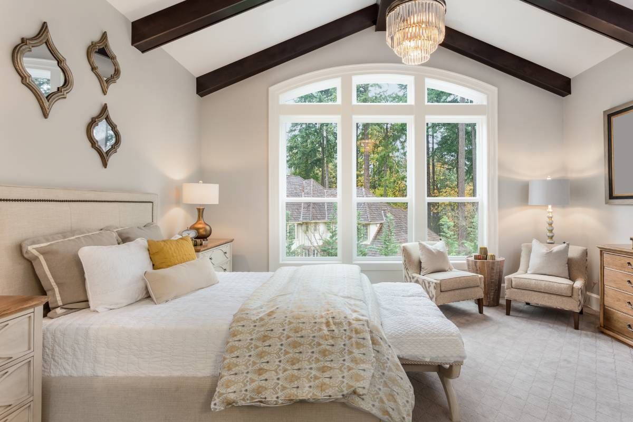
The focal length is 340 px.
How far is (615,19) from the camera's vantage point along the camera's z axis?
295 cm

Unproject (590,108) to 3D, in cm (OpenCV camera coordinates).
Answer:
(313, -116, 389)

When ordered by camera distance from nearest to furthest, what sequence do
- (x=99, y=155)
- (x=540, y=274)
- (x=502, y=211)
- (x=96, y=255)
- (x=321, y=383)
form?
1. (x=321, y=383)
2. (x=96, y=255)
3. (x=99, y=155)
4. (x=540, y=274)
5. (x=502, y=211)

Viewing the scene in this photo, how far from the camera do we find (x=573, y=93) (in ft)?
13.7

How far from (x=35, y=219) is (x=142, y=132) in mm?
1386

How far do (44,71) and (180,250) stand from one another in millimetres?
1349

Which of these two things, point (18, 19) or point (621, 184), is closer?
point (18, 19)

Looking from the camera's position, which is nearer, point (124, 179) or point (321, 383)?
point (321, 383)

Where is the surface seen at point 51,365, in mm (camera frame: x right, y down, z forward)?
(-1277, 746, 1645)

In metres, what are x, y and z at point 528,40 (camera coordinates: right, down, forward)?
(2.37, -1.91, 3.82)

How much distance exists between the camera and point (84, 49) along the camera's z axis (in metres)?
2.38

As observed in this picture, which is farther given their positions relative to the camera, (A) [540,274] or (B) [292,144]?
(B) [292,144]

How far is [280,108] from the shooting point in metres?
4.41

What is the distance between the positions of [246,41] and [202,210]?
1933 millimetres

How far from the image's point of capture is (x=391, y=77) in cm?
448

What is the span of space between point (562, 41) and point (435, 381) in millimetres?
3735

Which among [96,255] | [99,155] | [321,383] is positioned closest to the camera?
[321,383]

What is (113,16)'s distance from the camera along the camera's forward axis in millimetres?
2664

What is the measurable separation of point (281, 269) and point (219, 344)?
1.23m

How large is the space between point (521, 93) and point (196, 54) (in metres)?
4.00

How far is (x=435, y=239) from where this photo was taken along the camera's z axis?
14.8ft

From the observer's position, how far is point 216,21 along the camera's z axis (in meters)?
2.99

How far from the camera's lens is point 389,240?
4.54m
